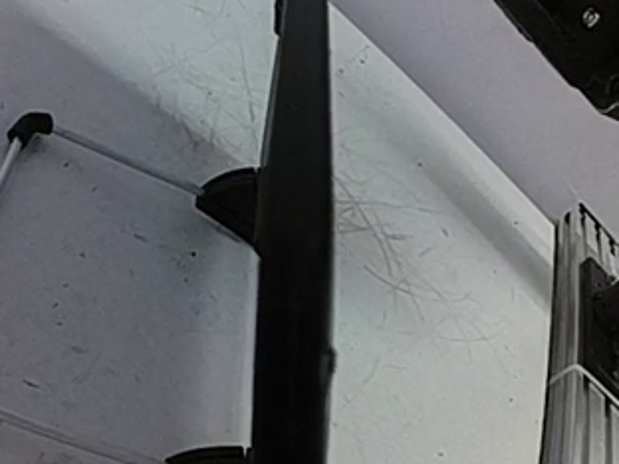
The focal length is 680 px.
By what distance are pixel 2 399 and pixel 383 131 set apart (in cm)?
43.7

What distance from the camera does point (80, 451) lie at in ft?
0.764

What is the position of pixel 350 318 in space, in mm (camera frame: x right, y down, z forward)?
(24, 51, 395)

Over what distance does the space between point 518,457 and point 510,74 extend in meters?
0.455

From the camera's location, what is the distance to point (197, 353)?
0.302 metres

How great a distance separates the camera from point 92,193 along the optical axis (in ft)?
1.044

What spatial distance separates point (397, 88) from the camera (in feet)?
2.276

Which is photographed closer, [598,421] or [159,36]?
[159,36]

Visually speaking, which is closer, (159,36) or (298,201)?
(298,201)

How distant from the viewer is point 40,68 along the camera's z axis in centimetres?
34.6

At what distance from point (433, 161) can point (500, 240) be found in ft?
0.322

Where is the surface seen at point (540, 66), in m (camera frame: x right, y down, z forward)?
(0.259, -0.180, 0.706)

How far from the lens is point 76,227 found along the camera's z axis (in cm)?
29.8

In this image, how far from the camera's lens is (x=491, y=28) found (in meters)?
0.707

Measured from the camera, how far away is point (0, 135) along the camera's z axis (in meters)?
0.298

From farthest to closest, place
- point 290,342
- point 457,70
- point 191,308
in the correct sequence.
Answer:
point 457,70
point 191,308
point 290,342

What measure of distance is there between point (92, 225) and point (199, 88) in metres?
0.166

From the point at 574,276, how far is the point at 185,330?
0.465m

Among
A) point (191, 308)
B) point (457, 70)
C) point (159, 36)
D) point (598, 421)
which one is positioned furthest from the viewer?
point (457, 70)

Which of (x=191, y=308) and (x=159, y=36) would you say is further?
(x=159, y=36)

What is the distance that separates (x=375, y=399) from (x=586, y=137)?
1.625 ft

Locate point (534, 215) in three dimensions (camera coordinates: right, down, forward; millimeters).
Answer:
(249, -15, 722)

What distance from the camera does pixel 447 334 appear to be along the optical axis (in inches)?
17.77
